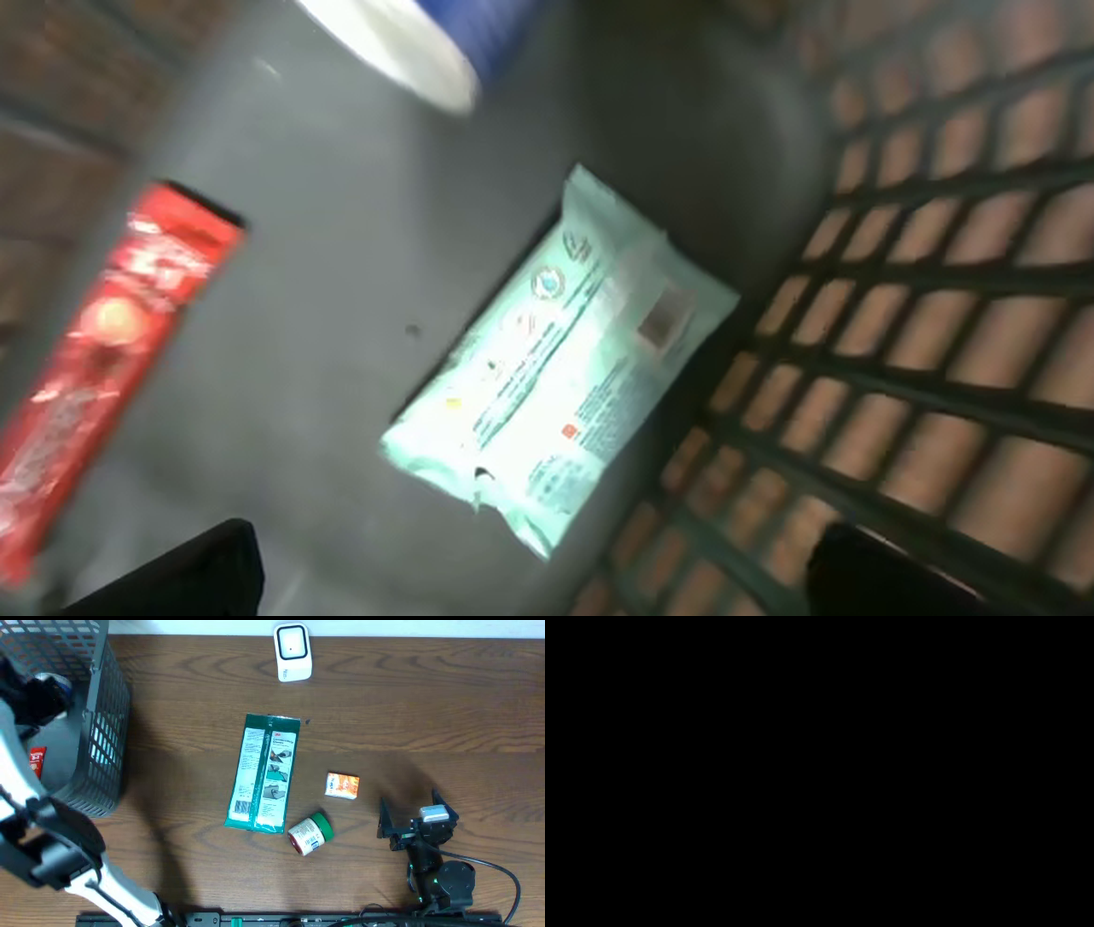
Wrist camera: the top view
Along the approach axis, how far is the red packet located at x=85, y=383 ahead of the jaws? Answer in a sentence. Counting only the direction the gripper points, the red packet located at x=85, y=383 is ahead of the jaw tips by 12.5 cm.
In the direction the gripper is pointing, how far off is the blue-and-white container located at x=423, y=36? Answer in a sentence. Along the gripper's pointing direction, the blue-and-white container located at x=423, y=36 lies ahead of the fingertips by 13.8 cm.
wrist camera vertical offset from the tool axis to the blue-and-white container located at x=423, y=36
Answer in a sentence. According to the wrist camera, the blue-and-white container located at x=423, y=36 sits relative to the claw's center line at 7.3 cm up.
How far across, left or right, is the blurred pale pack located at x=554, y=367 from the jaws? Answer in a sentence. To line the gripper up with the blurred pale pack located at x=554, y=367, it needs to move 1.0 cm right.
how much further does the gripper need to advance to be level with the blurred pale pack located at x=554, y=367
Answer in a sentence. Counting only the direction the gripper points, the blurred pale pack located at x=554, y=367 is ahead of the jaw tips by 13.9 cm.
The gripper needs to line up with the blue-and-white container located at x=423, y=36; what side-to-side move does that take? Answer in a sentence. Lining my fingers up with the blue-and-white container located at x=423, y=36 takes a sideways move of 3.2 cm left.
